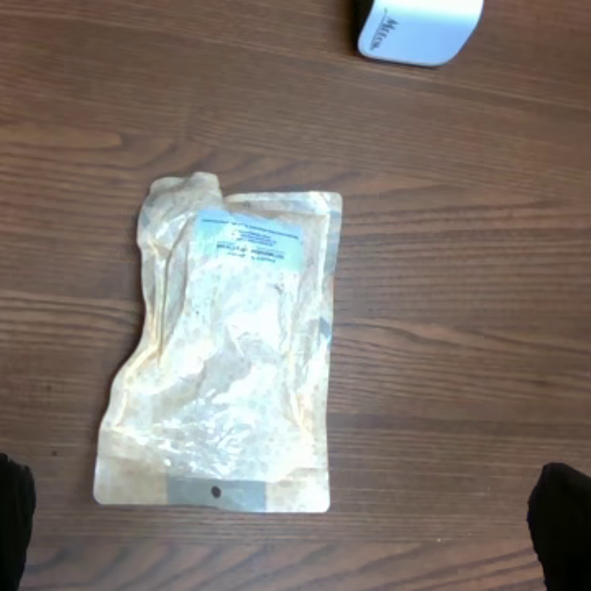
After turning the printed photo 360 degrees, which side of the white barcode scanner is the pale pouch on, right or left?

left

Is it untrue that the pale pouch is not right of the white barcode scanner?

no

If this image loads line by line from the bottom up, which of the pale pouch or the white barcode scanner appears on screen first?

the pale pouch

